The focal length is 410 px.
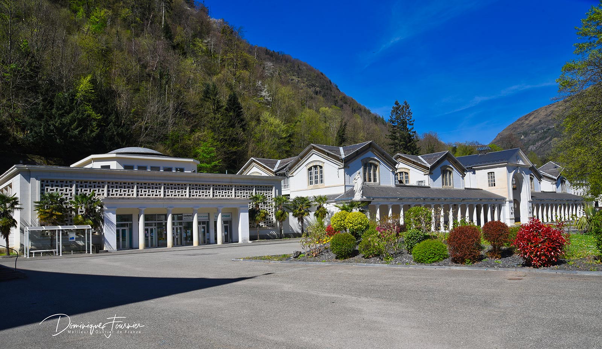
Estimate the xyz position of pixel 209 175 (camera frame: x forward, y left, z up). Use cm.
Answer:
(3466, 777, -5)

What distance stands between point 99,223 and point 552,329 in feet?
93.9

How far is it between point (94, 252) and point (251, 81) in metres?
55.5

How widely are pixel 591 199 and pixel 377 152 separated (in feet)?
59.6

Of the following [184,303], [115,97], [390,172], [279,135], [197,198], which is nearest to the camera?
[184,303]

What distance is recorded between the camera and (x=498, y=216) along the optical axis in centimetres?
4938

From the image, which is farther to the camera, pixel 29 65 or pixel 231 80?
pixel 231 80

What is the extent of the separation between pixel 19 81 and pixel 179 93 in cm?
2103

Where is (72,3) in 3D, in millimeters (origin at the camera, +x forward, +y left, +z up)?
(68562, 38393, 28739)

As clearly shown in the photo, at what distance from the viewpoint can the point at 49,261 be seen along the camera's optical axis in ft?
71.2

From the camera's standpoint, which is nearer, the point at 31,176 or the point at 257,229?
the point at 31,176

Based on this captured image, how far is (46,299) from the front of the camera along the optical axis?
32.3 feet

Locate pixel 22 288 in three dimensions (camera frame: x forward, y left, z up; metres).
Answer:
(11.87, 8.08, -3.30)

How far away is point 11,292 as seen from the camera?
36.4 ft

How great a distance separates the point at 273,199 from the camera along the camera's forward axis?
128ft

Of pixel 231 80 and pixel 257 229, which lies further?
pixel 231 80

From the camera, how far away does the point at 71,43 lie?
2014 inches

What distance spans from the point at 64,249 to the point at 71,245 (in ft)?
1.51

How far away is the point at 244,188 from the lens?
37469mm

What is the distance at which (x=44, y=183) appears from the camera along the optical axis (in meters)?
27.4

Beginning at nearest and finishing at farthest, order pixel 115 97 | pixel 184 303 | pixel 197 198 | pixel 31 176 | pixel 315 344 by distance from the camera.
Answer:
pixel 315 344 → pixel 184 303 → pixel 31 176 → pixel 197 198 → pixel 115 97

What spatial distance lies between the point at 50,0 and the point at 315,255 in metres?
69.7

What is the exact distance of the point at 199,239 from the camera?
3481 cm
